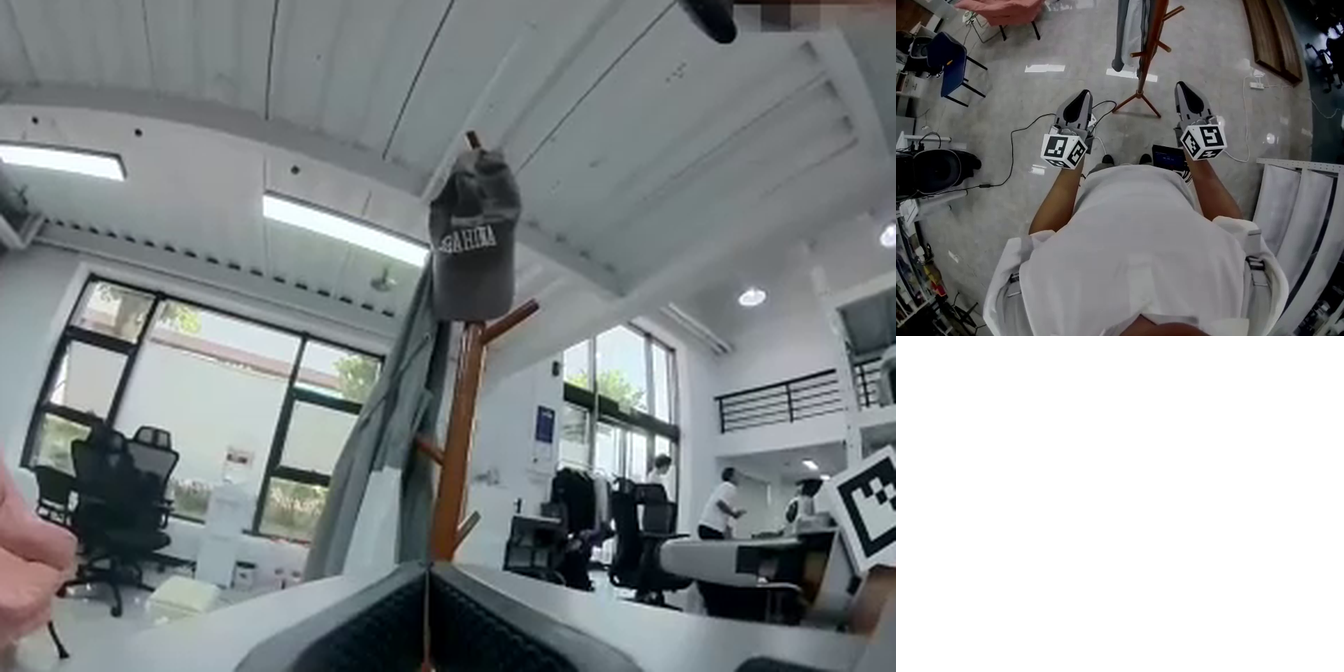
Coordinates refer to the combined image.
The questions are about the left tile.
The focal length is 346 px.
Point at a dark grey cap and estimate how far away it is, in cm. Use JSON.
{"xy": [478, 248], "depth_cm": 44.1}
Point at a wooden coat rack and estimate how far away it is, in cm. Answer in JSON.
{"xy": [448, 453], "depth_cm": 42.8}
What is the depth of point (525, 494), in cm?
430.1
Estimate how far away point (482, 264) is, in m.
0.452
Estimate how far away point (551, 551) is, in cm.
436.9
